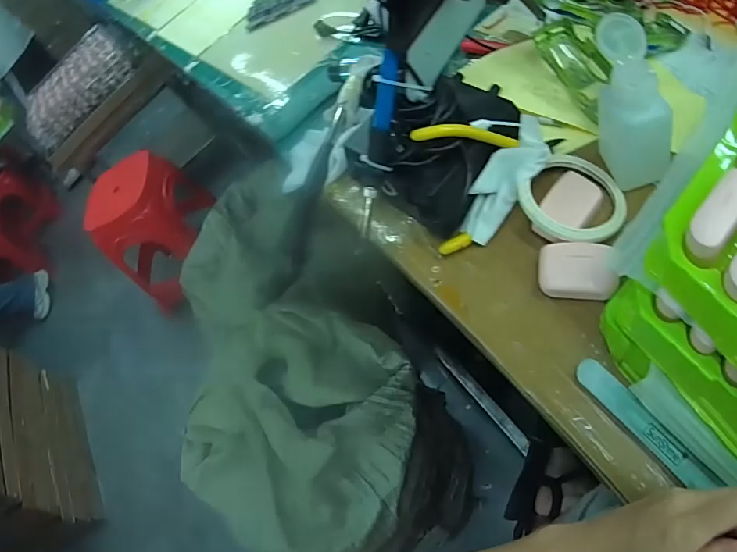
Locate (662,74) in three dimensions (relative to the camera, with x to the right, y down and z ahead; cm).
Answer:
(32.4, -20.6, 41.1)

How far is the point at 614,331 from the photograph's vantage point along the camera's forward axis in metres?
0.303

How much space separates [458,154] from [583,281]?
146 millimetres

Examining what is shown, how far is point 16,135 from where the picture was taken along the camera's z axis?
309.3cm

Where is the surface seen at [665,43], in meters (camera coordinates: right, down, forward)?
(0.338, -0.245, 0.408)

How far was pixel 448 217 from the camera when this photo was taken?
40.6cm

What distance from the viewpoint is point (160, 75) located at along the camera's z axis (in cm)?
153.5

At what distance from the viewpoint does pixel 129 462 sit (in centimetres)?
140.6

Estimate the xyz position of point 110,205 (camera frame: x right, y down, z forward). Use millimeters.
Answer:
(-785, -217, 1317)

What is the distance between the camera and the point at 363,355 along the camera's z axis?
800mm

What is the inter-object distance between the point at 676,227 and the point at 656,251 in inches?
0.98

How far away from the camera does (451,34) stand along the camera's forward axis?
1.180ft

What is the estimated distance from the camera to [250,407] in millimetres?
808

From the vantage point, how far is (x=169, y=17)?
105.0cm

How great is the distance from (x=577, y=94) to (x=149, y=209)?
49.15 inches

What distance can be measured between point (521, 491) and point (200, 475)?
22.67 inches
